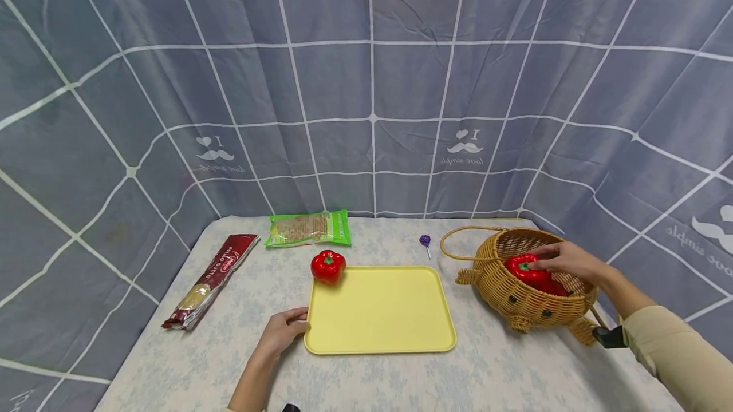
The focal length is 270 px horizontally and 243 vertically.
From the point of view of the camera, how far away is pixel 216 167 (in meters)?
0.70

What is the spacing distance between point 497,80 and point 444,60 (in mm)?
125

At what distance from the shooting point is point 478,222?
2.770ft

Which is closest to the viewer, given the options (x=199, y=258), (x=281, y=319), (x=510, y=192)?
(x=281, y=319)

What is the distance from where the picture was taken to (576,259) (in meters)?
0.48

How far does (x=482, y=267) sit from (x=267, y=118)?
1.960 feet

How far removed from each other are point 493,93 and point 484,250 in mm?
384

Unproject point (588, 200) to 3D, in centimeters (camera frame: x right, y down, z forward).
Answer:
(54.9, -1.3, 67.9)

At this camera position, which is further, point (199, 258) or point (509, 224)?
point (509, 224)

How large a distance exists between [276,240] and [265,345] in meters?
0.32

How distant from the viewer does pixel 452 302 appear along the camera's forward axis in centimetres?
62.4

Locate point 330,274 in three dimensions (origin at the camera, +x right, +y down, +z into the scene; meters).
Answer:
(-0.085, 0.167, 0.590)

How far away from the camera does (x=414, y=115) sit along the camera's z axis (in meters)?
0.62

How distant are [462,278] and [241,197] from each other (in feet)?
2.08

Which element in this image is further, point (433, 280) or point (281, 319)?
point (433, 280)

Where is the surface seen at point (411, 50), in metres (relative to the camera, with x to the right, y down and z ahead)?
(0.080, -0.336, 0.525)

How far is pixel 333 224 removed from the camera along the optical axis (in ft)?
2.54

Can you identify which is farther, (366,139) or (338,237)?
(338,237)

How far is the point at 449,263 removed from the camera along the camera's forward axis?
720mm

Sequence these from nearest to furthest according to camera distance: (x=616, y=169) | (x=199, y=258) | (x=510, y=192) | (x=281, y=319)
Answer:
(x=281, y=319) < (x=616, y=169) < (x=199, y=258) < (x=510, y=192)

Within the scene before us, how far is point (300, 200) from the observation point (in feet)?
2.60

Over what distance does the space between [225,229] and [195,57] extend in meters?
0.48

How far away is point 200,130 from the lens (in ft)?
2.07
